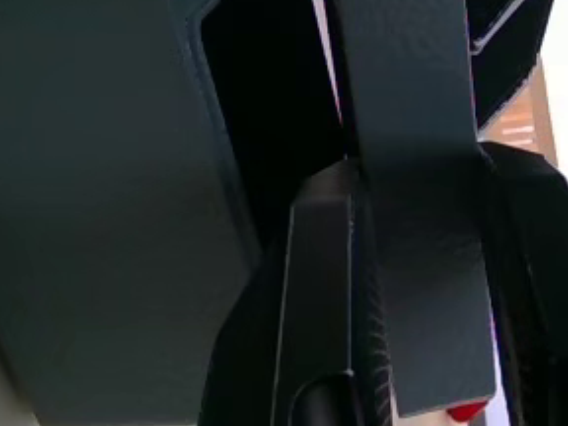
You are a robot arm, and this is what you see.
distance camera the box at (71, 186) About 10.8 cm.
Is the camera more than 5.2 cm away from point (97, 176)? (yes/no) Yes.
Find the distance between point (440, 186) and the camera. About 9.6 cm.
Of point (174, 158) and point (318, 235), which has the smaller depth? Point (318, 235).
What's the as-the-crow-flies distance from point (174, 158) to the box at (71, 186)? About 1.6 cm.
